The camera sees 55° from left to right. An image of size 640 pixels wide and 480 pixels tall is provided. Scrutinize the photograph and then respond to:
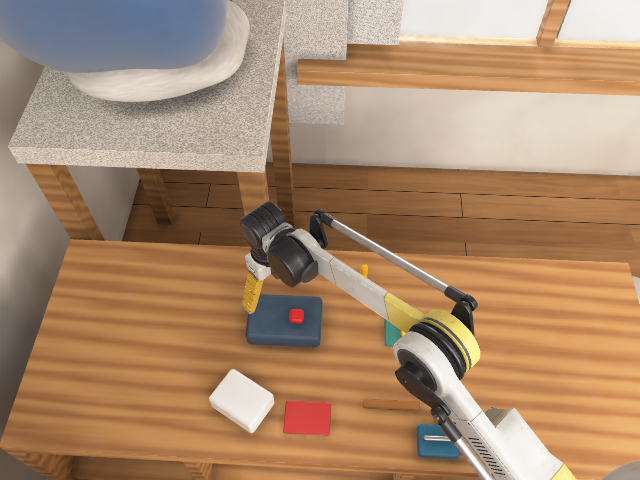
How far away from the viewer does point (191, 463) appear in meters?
1.46

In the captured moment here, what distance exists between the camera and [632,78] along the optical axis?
6.502ft

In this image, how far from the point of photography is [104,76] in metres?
1.38

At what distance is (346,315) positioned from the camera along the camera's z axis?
1537 millimetres

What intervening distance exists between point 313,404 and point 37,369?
0.66 metres

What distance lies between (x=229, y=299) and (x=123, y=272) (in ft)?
0.97

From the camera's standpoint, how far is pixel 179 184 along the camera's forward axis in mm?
2713

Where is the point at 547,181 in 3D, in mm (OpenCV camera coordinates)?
(1006, -259, 2711)

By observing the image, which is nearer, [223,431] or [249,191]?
[223,431]

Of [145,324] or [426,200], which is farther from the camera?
[426,200]

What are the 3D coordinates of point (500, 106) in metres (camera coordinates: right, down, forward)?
(0.717, -0.530, 2.434)

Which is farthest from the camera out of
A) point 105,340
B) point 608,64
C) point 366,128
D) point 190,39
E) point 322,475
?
point 366,128

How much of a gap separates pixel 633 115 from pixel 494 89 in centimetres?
77.9

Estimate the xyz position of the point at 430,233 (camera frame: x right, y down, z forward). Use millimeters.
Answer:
(461, -27, 2556)

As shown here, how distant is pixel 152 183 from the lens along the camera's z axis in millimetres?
2366

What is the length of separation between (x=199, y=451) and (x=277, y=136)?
3.706 feet

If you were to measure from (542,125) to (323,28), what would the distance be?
107.9 cm

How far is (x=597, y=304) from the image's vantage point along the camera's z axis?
155.0cm

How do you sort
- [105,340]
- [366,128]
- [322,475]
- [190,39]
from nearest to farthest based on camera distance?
[190,39], [105,340], [322,475], [366,128]

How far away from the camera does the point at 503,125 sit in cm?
251.8

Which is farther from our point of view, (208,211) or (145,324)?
(208,211)

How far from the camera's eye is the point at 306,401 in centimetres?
141.2

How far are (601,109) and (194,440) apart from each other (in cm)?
199.2
